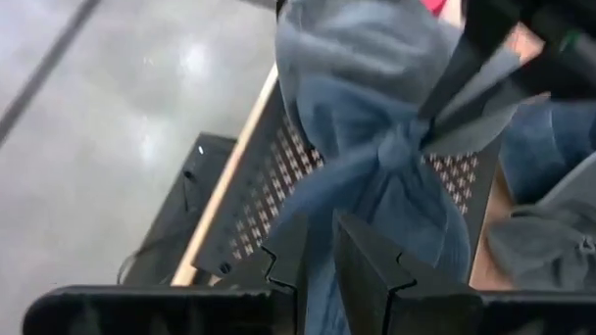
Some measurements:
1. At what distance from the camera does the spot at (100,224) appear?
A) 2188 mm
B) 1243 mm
B
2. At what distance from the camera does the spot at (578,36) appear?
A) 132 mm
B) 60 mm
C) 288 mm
A
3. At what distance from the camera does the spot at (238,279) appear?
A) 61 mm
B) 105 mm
A
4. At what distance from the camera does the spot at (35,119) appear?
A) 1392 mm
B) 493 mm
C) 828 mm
A
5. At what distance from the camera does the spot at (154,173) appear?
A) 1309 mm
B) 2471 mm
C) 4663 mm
A
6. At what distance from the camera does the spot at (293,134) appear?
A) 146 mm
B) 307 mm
B
